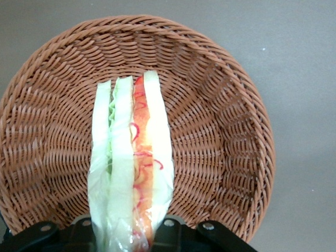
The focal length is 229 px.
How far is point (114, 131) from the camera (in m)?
0.145
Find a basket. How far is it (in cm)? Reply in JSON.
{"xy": [218, 122], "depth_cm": 26.2}
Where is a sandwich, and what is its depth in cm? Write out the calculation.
Location: (131, 169)
Opposite edges: (89, 171), (174, 168)
Span in the image = √((174 - 89)² + (171 - 168)²) = 85 px
Physical span ≈ 5.0 cm
Distance from the camera = focal length × physical span / span in the image = 229 × 5.0 / 85 = 13.5 cm
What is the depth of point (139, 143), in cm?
13.7
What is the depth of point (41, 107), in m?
0.263
